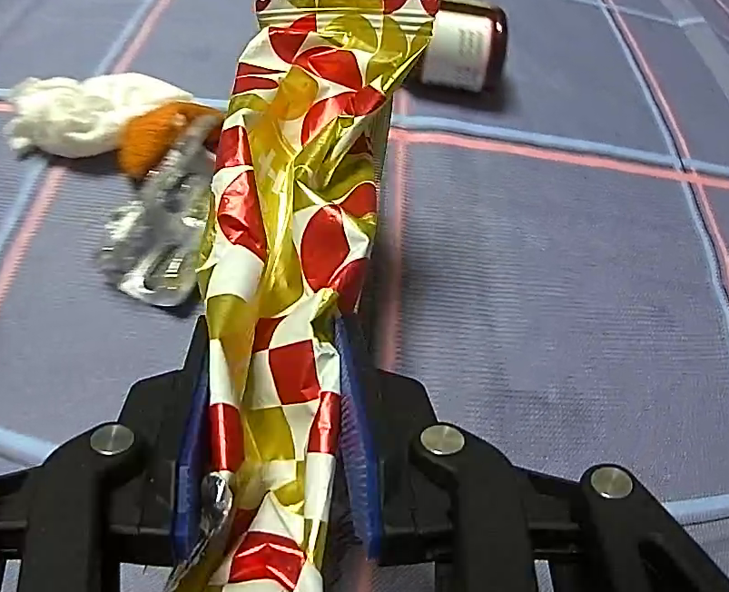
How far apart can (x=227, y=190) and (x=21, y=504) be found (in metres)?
0.08

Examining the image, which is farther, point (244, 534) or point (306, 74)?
point (306, 74)

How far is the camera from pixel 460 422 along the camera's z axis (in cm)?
17.8

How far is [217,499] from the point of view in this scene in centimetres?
8.5

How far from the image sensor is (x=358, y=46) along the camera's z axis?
0.15 meters

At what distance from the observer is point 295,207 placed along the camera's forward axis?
0.403 feet

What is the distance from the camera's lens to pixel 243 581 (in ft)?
0.26

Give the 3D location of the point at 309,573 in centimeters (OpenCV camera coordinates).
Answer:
(-0.7, 4.5, 8.3)

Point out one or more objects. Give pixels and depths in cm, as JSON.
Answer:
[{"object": "long red-and-gold checked wrapper", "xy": [307, 184], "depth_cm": 12.7}, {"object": "white tissue", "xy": [84, 116], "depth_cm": 20.0}, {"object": "brown bottle", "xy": [466, 44], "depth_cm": 23.0}, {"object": "orange peel", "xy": [152, 139], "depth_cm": 19.7}]

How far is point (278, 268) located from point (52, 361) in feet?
0.36

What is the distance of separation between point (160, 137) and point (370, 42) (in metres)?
0.10

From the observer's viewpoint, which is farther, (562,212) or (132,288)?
(562,212)

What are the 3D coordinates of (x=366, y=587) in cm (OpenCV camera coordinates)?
(0.3, 8.5, 14.8)

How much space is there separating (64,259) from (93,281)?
18 millimetres

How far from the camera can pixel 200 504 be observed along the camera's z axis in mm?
80

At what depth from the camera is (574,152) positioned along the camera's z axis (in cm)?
25.0

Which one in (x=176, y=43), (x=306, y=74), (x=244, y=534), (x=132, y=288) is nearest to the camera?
(x=244, y=534)

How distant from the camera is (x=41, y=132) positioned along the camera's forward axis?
0.663 feet
